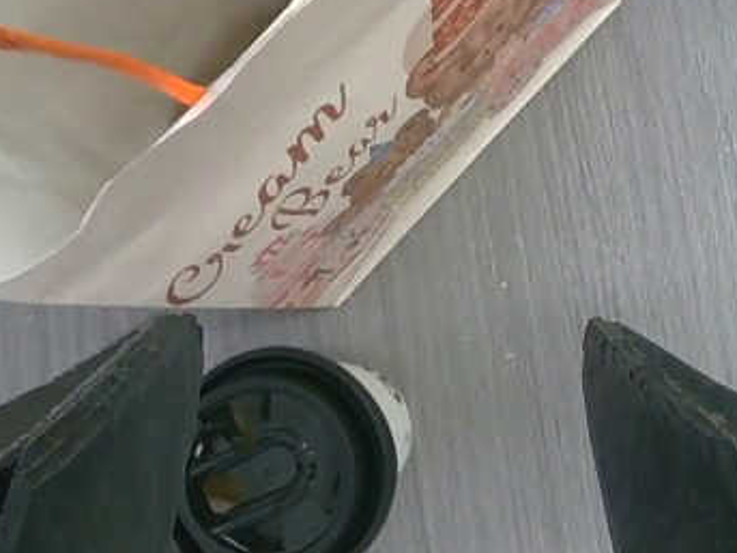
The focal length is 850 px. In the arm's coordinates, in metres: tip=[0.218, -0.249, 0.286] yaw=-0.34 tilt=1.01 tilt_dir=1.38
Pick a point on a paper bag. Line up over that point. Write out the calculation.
Paper bag: at (366, 69)
Spot straight below the gripper: (524, 336)
Gap right in the picture ≈ -0.023 m
Gap up in the picture ≈ 0.071 m
Picture right, in the arm's axes = (cos(yaw), sin(yaw)) = (cos(-0.34), sin(-0.34)) = (0.943, -0.333)
Picture up, in the arm's axes = (-sin(yaw), cos(yaw)) = (0.333, 0.943)
Move = gap right × picture right + gap up × picture up = -0.023 × (0.943, -0.333) + 0.071 × (0.333, 0.943) = (0.002, 0.075) m
New position = tip + move = (0.218, -0.249) + (0.002, 0.075) = (0.220, -0.174) m
Distance to move = √(0.002² + 0.075²) = 0.075 m
Lined up already (within 0.02 m)? 0.075 ≥ 0.02, so no
